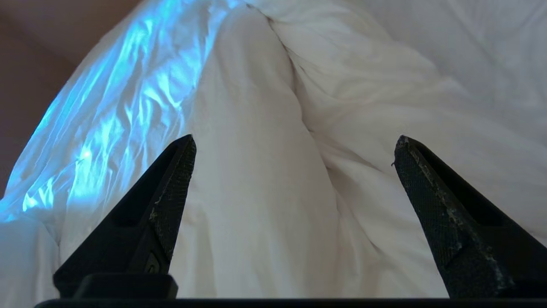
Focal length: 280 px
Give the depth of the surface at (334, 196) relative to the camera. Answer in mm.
about 358 millimetres
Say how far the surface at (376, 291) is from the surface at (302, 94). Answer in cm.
about 28.4 centimetres
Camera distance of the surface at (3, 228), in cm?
about 75.8 centimetres
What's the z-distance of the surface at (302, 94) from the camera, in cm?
about 42.7 centimetres
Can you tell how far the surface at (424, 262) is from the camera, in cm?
about 29.2 centimetres
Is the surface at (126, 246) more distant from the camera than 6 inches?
no
